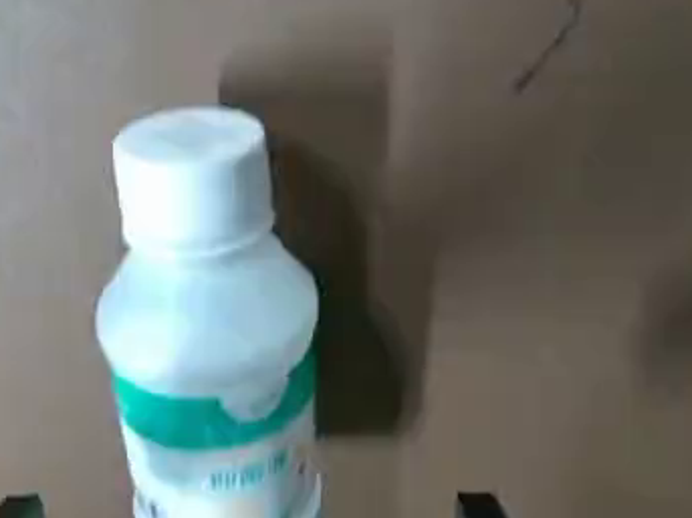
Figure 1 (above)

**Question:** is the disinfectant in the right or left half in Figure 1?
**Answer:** Left

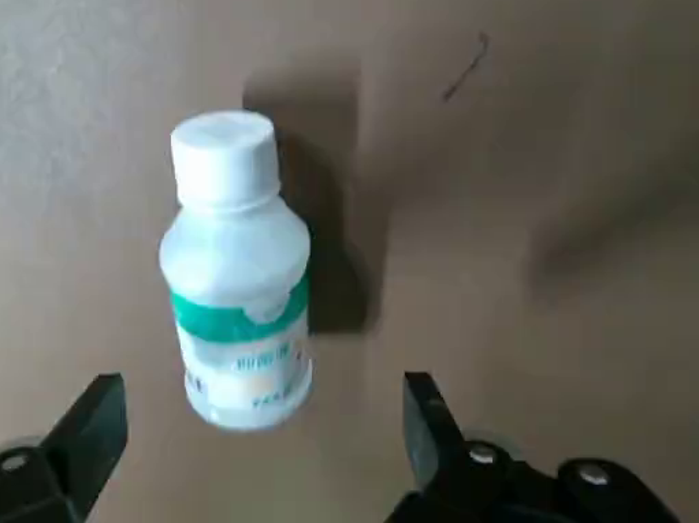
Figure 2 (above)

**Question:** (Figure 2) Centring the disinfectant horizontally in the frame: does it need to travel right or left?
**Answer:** Right

